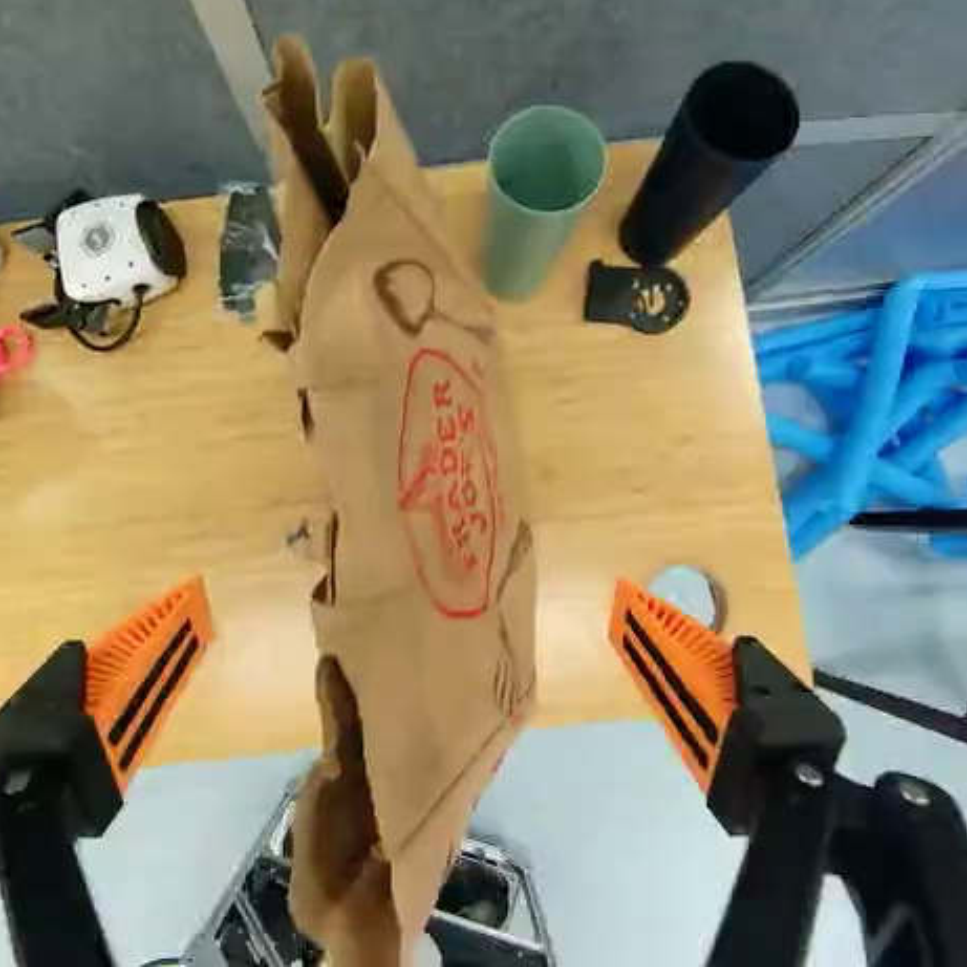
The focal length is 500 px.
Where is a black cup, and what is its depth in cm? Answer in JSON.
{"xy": [735, 126], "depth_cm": 41.6}
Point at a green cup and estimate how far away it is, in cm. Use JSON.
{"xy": [548, 154], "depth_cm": 41.5}
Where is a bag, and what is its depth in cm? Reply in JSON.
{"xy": [380, 315], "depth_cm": 26.9}
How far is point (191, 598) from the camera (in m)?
0.163
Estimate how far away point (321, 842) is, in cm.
21.8
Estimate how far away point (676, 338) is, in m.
0.527
